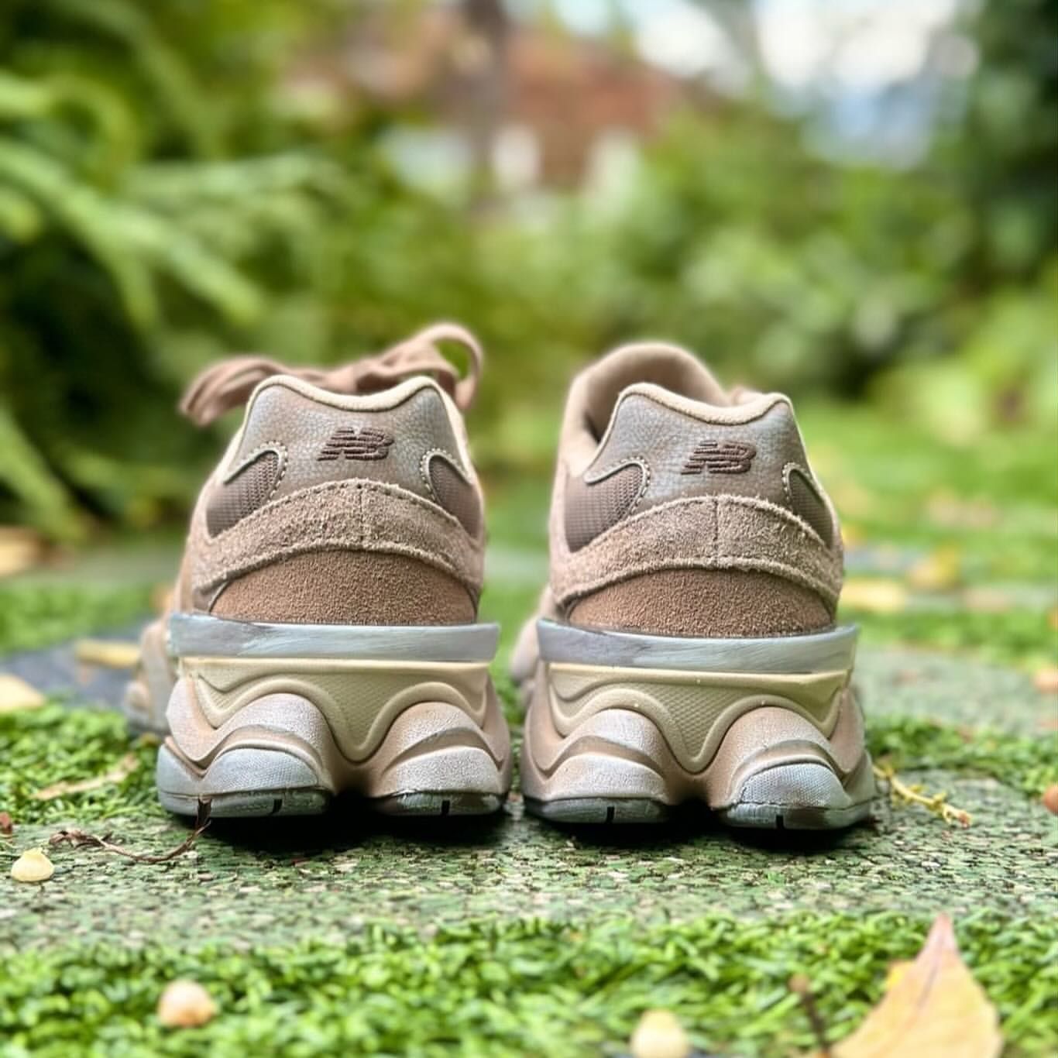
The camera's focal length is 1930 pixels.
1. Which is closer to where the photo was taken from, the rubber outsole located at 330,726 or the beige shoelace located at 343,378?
the rubber outsole
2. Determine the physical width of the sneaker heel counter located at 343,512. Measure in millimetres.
77 millimetres
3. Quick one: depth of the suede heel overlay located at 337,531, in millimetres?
507 millimetres
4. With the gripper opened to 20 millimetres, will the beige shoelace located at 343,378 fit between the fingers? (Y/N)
Y
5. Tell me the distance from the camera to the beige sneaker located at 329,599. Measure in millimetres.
506 millimetres
